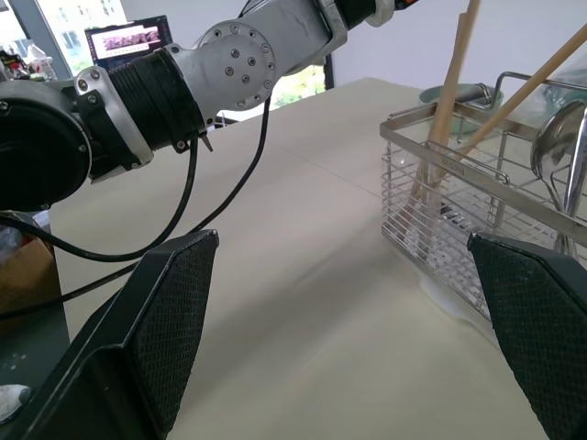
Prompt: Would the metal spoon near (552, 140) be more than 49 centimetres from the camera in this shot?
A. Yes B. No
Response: B

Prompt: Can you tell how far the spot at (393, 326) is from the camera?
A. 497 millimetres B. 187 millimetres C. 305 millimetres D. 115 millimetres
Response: C

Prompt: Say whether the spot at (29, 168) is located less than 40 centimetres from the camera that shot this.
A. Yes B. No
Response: A

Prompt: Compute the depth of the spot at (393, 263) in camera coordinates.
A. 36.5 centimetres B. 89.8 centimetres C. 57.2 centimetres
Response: A

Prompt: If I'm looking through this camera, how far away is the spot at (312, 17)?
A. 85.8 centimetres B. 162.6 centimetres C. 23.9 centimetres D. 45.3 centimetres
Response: C

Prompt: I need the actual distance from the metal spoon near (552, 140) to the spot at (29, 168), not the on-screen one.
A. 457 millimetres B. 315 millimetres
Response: B

